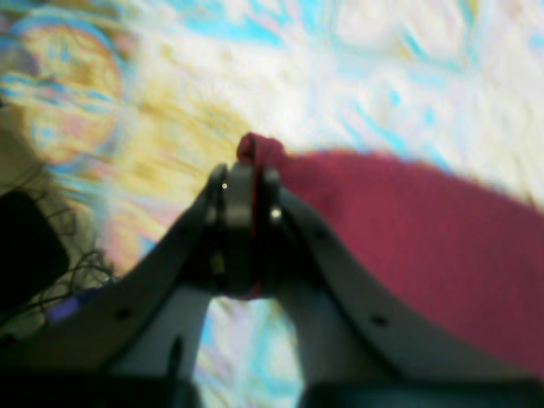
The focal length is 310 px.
4.9 cm — is the spot at pixel column 345, row 346 closer than that to the camera? Answer yes or no.
no
So how much further back is the point at column 339, row 85 than the spot at pixel column 251, row 213, then in centimetres? Number only.
7.6
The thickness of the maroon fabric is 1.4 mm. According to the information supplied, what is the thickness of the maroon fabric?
1.4 mm
What is the distance between the spot at pixel column 246, row 245 and the point at column 424, row 238, measured point to point in centimetres? Number only.
10.6
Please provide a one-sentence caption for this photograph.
A dark gripper holds the edge of a maroon cloth above a colorful patterned surface.
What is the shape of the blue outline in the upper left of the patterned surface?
Roughly circular or oval
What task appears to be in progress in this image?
The gripper appears to be grasping and manipulating a piece of fabric.
